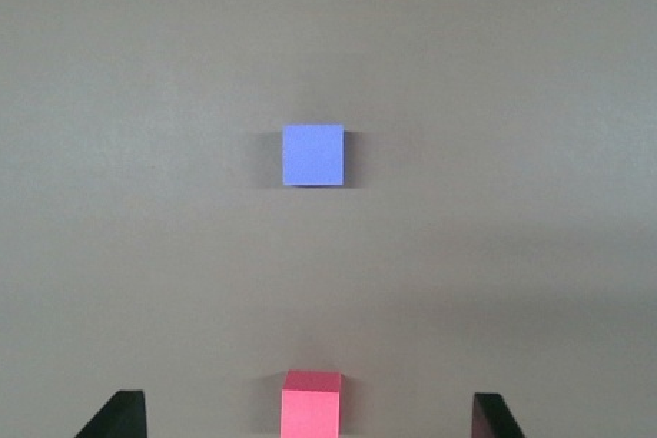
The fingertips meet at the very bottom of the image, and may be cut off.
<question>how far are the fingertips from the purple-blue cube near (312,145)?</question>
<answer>about 16.4 inches</answer>
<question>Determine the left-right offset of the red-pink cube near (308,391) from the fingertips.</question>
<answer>left by 1.1 inches</answer>
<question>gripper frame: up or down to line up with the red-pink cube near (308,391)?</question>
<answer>down</answer>
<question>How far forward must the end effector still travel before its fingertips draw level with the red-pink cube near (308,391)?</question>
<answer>about 15.9 inches</answer>
